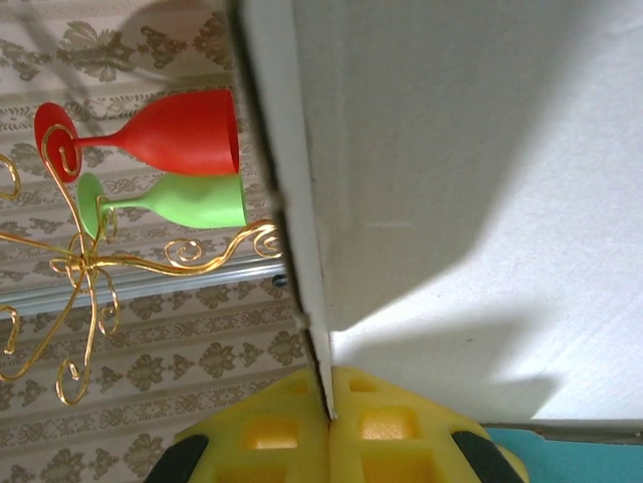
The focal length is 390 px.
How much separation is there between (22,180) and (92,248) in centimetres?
26.2

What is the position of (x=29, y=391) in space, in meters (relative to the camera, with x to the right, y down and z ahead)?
(-0.551, 0.281, 0.725)

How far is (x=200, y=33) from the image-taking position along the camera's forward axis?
0.399m

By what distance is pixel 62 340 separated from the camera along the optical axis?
0.769m

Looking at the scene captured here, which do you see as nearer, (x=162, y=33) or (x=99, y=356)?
(x=162, y=33)

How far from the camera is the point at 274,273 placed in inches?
32.92

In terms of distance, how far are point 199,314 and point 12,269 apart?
343 mm

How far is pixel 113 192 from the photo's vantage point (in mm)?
586

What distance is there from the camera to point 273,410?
7.2 centimetres

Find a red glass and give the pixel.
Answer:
[182,132]

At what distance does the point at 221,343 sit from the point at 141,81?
51.4 centimetres

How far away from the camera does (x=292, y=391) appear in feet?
0.260

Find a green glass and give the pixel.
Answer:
(172, 201)

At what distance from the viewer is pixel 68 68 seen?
1.329 feet

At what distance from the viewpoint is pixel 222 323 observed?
31.39 inches

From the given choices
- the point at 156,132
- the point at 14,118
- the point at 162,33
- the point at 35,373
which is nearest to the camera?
the point at 156,132

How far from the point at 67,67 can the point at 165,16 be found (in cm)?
12.1

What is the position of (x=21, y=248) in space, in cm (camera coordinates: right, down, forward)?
(-51.6, 1.2, 66.0)

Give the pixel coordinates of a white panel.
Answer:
[452, 181]

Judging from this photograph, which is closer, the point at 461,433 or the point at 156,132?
the point at 461,433
